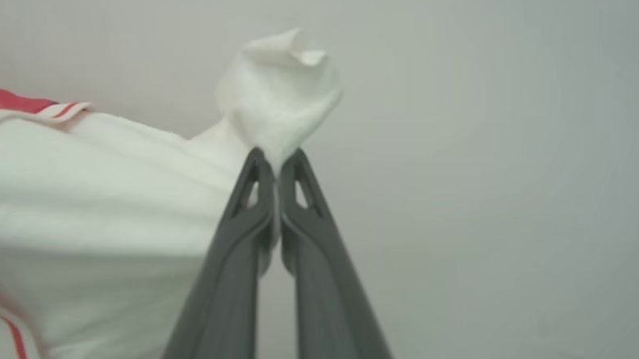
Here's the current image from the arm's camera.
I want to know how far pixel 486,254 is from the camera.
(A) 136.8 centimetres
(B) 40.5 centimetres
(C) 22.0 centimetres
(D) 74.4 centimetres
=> B
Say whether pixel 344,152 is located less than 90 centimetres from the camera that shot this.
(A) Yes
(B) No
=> A
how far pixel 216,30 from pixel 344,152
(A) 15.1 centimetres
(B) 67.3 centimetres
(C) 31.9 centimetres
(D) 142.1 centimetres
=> A
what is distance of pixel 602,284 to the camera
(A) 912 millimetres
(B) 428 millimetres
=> B
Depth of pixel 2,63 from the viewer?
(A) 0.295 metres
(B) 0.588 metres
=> A
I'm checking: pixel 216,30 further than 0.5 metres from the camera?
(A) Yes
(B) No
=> B
